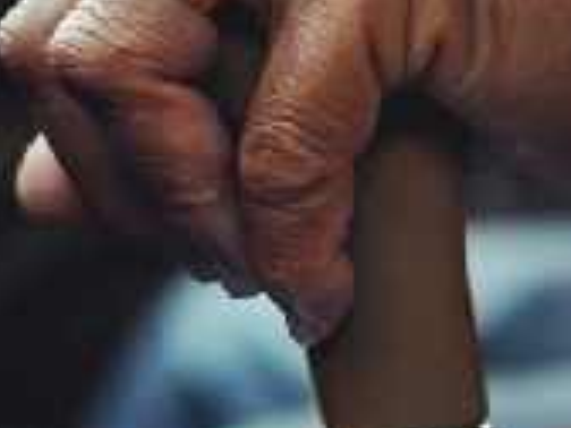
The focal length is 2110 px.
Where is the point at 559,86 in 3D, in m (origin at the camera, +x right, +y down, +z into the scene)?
(0.07, -0.03, 0.57)

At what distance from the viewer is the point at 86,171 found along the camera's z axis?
54 centimetres

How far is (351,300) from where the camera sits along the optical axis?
51 cm

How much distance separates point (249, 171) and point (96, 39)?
0.15 feet

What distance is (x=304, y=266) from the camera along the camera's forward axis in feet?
1.66

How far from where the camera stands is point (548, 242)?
1355mm

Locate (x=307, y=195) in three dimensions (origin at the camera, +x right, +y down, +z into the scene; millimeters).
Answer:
(5, -4, 497)

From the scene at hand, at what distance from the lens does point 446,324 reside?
0.51m

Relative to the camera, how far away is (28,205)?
0.59 m

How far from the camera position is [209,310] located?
4.05 ft

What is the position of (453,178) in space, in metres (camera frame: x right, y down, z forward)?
(0.04, -0.01, 0.53)

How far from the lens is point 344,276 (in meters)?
0.51

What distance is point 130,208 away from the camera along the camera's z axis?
54cm
